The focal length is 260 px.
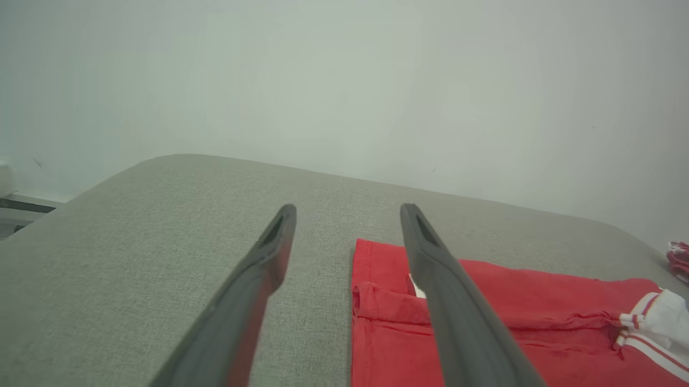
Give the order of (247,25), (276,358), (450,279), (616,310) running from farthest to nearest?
(247,25)
(616,310)
(276,358)
(450,279)

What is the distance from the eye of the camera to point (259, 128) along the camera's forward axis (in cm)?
61.9

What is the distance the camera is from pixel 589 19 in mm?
524

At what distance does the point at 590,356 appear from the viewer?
0.748 ft

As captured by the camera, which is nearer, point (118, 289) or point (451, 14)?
point (118, 289)

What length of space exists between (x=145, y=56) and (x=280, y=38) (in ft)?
0.95

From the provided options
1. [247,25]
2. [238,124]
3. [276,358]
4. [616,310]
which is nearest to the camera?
[276,358]

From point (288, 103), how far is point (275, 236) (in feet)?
1.88

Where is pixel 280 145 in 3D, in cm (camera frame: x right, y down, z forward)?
(-16.0, -14.6, 64.1)

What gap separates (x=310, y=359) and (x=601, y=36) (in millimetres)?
842

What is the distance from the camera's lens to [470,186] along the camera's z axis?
71.1cm

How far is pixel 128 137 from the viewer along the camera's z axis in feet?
2.00

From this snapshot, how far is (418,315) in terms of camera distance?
226mm

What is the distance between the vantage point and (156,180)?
1.231ft

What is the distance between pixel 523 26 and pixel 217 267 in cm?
72.3

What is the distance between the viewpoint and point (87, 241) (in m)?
0.25

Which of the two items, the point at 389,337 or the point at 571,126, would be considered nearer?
the point at 389,337

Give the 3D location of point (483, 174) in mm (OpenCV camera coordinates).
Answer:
(368, -82, 695)

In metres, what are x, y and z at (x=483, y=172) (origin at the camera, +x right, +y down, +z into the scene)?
(0.366, -0.087, 0.692)

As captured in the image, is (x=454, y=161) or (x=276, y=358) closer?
(x=276, y=358)

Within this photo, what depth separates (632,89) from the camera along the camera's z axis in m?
0.60

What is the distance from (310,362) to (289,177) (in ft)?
1.01

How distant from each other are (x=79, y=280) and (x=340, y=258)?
236 mm
